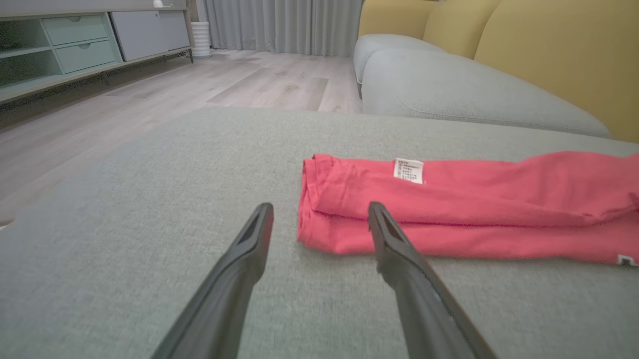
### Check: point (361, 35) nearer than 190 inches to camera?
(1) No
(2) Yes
2

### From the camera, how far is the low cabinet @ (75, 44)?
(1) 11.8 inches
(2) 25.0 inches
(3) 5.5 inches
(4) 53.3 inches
4

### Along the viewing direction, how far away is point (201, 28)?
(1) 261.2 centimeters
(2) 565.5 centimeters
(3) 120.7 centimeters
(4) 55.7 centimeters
1

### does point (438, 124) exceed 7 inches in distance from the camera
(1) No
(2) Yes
2

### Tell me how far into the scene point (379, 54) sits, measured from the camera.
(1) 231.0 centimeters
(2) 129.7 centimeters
2

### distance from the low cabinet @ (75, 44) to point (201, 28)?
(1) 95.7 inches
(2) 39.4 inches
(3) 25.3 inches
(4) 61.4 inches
4

